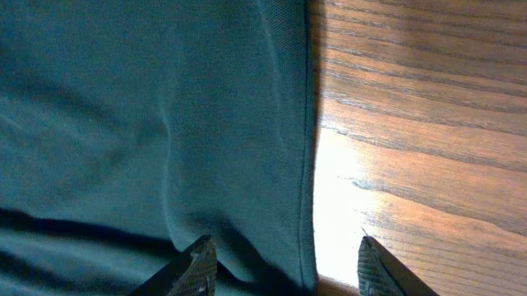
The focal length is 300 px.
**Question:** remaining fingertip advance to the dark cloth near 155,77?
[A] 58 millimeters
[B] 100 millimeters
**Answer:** [B]

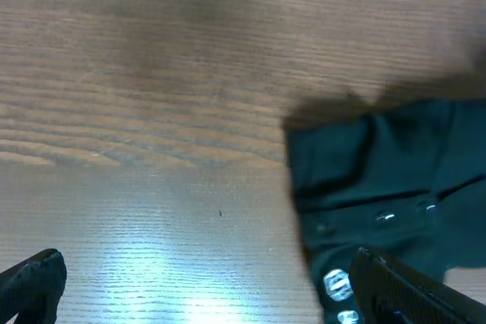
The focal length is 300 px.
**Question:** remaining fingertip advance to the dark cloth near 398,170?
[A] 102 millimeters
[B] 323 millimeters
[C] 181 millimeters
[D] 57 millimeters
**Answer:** [C]

